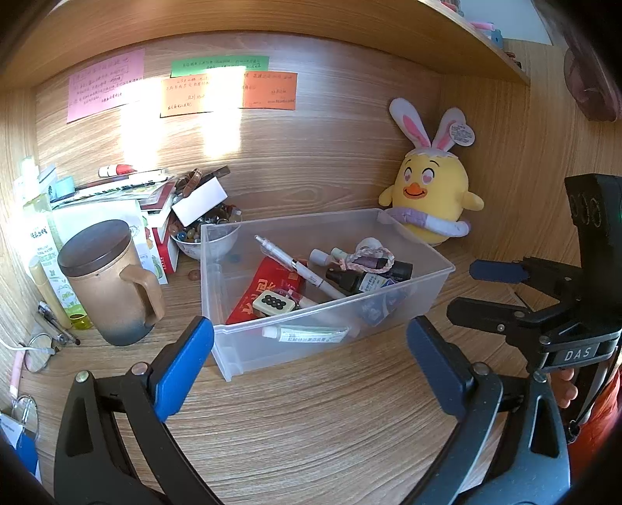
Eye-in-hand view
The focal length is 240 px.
Find out if pixel (140, 233) is farther than 93 mm from the camera
Yes or no?
Answer:
Yes.
Would you say pixel (292, 236) or pixel (416, 124) is farther from the camera?
Answer:
pixel (416, 124)
please estimate depth for pixel (253, 66)
(Unit: millimeters)
Answer:
266
How far is pixel (386, 251) to pixel (140, 233)? (Unit: millimeters)
Answer:
293
